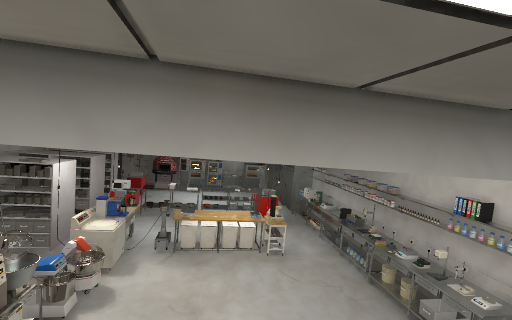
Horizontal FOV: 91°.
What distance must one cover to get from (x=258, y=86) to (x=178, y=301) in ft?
15.665

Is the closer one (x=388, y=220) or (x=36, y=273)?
(x=36, y=273)

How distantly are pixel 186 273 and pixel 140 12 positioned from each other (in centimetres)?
574.8

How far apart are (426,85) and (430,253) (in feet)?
18.115

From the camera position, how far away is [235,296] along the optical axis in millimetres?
4729

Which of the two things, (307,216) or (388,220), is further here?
(307,216)

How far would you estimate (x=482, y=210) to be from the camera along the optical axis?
391.1 centimetres

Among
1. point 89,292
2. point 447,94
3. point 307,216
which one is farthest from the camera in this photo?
point 307,216

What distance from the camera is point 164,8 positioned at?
0.393 meters

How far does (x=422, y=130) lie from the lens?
857 mm

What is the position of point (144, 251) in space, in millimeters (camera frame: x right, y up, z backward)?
(-2706, -2220, -6170)

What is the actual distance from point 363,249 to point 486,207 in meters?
3.612

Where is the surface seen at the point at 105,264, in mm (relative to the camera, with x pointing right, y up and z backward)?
(-3048, -2117, -5151)

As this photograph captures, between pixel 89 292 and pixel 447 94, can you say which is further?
pixel 89 292

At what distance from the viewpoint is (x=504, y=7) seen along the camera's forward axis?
29.7 cm

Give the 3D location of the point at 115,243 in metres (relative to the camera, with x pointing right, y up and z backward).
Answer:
(-2.915, -1.733, -5.277)

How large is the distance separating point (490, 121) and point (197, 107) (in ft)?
3.340

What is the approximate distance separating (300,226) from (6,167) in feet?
26.862

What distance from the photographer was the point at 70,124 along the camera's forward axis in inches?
25.94

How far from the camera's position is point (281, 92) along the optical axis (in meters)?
0.755

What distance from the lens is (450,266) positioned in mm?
4575

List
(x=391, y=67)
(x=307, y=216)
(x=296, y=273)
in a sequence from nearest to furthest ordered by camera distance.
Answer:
(x=391, y=67) → (x=296, y=273) → (x=307, y=216)

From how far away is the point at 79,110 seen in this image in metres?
0.660
